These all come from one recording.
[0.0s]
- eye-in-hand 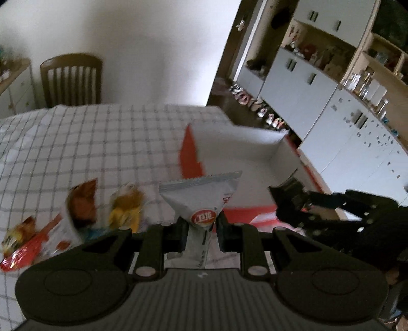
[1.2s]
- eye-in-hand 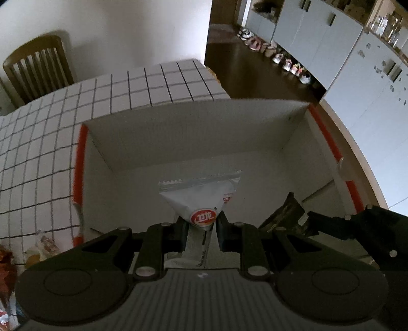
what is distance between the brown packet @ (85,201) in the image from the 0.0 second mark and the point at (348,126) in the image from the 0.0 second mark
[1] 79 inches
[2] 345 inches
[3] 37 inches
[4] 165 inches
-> 1
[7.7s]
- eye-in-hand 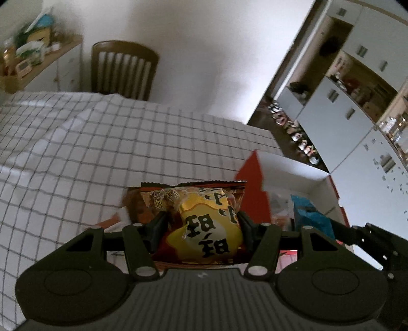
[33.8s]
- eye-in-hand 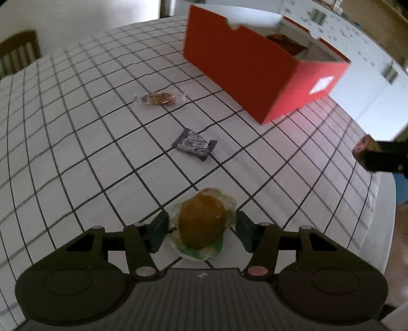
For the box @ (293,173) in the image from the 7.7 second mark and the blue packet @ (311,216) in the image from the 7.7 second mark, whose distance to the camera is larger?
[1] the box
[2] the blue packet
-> 1
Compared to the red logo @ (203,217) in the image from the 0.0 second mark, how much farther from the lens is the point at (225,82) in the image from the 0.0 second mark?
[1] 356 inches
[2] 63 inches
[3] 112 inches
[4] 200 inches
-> 3
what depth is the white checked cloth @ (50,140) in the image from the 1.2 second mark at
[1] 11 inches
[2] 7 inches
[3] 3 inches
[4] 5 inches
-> 1
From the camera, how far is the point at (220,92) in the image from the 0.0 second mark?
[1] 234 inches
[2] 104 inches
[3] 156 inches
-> 2
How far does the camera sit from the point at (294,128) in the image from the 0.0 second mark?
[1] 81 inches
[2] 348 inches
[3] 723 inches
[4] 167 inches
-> 1
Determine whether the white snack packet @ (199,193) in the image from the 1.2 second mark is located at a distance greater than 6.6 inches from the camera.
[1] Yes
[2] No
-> 2
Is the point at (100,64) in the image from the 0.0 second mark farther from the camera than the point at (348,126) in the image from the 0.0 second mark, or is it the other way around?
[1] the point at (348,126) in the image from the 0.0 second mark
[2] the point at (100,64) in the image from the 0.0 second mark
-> 1
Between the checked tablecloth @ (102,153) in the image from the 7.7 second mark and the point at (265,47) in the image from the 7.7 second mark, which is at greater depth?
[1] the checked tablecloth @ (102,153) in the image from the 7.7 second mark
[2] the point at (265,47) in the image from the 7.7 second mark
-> 2
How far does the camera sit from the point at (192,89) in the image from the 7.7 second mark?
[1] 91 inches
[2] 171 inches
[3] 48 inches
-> 3
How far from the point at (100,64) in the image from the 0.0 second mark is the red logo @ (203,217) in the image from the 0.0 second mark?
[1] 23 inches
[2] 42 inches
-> 2
